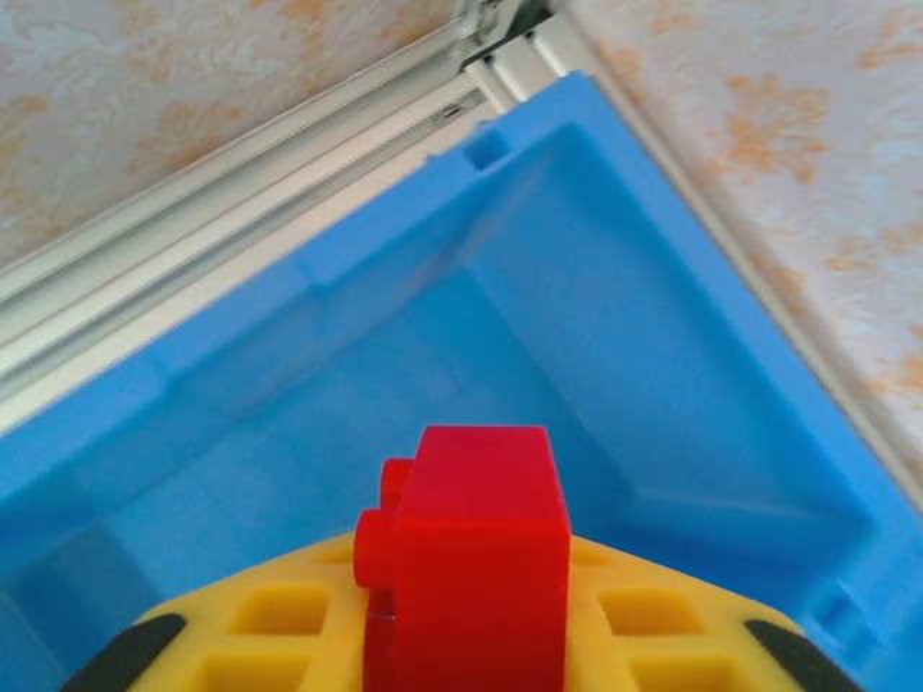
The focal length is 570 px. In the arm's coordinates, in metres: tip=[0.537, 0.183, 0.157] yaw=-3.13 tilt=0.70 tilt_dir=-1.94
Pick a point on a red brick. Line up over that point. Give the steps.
Red brick: at (469, 519)
Spot straight below the gripper: (461, 557)
Gap right in the picture ≈ -0.009 m
Gap up in the picture ≈ 0.009 m
Picture right, in the arm's axes = (cos(yaw), sin(yaw)) = (cos(-3.13), sin(-3.13)) = (-1.000, -0.012)
Picture up, in the arm's axes = (-sin(yaw), cos(yaw)) = (0.012, -1.000)
Move = gap right · picture right + gap up · picture up = -0.009 · (-1.000, -0.012) + 0.009 · (0.012, -1.000) = (0.009, -0.009) m
New position = tip + move = (0.537, 0.183) + (0.009, -0.009) = (0.546, 0.174) m
Length of the move = √(0.009² + (-0.009)²) = 0.013 m
Lined up before the move (within 0.02 m)? 0.013 < 0.02, so yes
